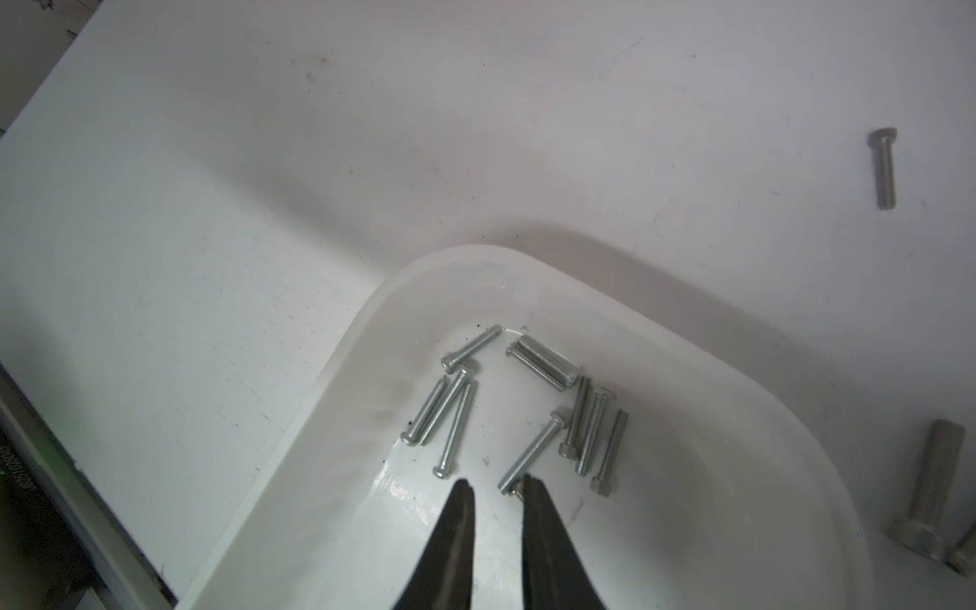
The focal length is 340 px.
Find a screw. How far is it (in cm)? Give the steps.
Position in the image: (557, 422)
Endpoints: (499, 489), (561, 416)
Size in the image = sqrt((561 - 499)^2 + (489 - 416)^2) = 96 px
Physical size ≈ 4.3 cm
Depth = focal length * physical size / size in the image = 340 * 4.3 / 96 = 15.2 cm
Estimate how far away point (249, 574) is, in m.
0.139
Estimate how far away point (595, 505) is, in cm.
15.1
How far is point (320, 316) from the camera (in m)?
0.203
